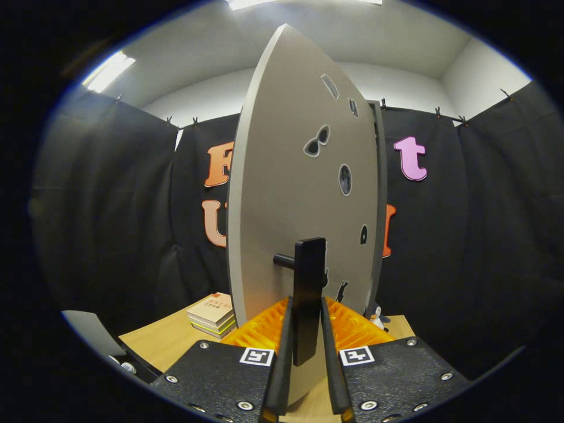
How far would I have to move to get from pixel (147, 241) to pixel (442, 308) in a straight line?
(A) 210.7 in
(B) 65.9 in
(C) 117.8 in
B

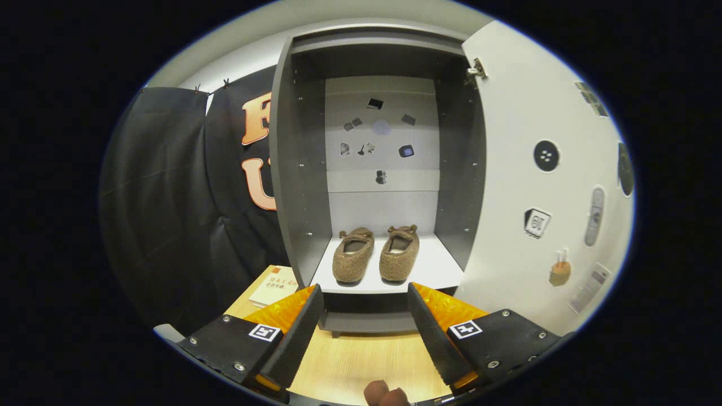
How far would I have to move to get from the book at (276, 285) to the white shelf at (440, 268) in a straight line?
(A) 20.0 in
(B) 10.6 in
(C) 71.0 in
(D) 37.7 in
A

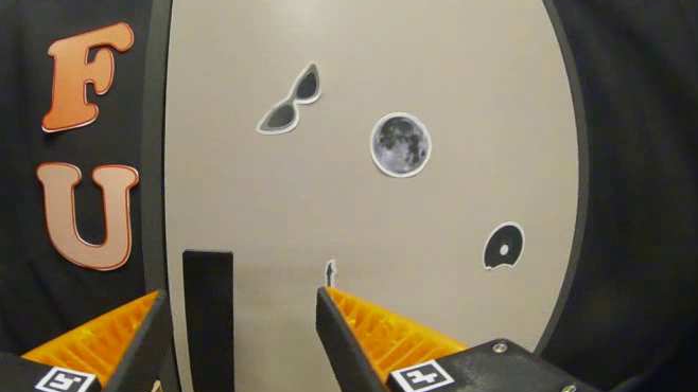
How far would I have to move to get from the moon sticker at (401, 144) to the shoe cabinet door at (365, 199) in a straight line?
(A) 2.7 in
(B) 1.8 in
B

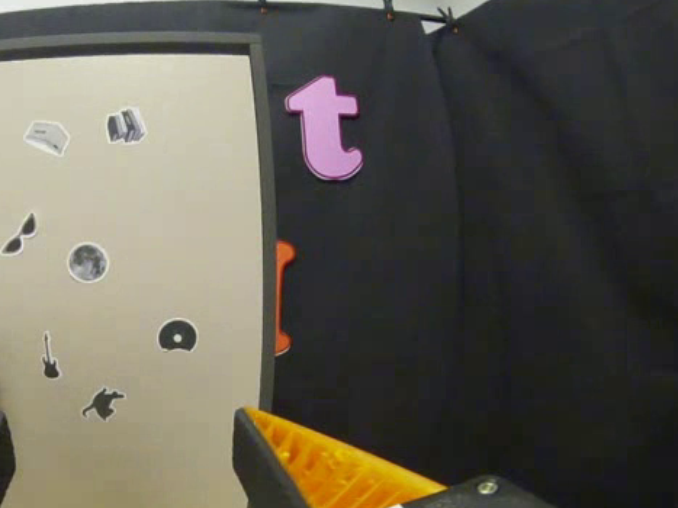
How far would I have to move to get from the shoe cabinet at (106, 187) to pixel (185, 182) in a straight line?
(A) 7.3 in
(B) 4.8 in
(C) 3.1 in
C

